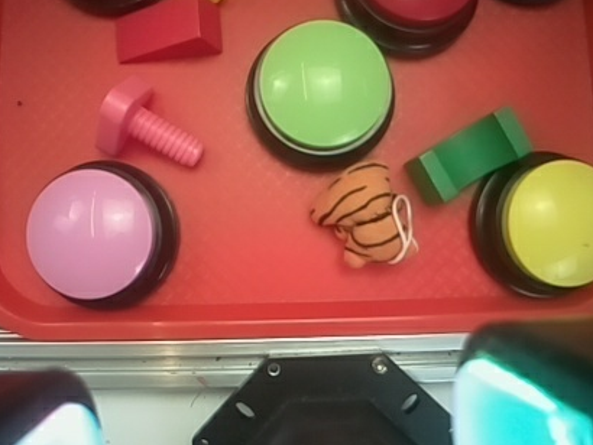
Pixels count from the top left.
How far off is the green button near <321, 88> from whoever took this picture? Round it. Reply in plain English. The distance from the camera to the green button near <321, 88> is 25 centimeters.
Give me the direct distance from the green button near <321, 88> to the pink button near <96, 234>. Round it. Reply in plain English. Taking depth into account, the green button near <321, 88> and the pink button near <96, 234> are 14 centimeters apart.
how far the small pink ribbed toy near <142, 126> from the spot at pixel <336, 181>
Round it. Reply in plain English. The direct distance between the small pink ribbed toy near <142, 126> and the spot at pixel <336, 181> works out to 11 centimeters.
Depth estimate for the pink button near <96, 234>, please. Round it. Reply in plain English. The scene depth at the pink button near <96, 234> is 25 centimeters.
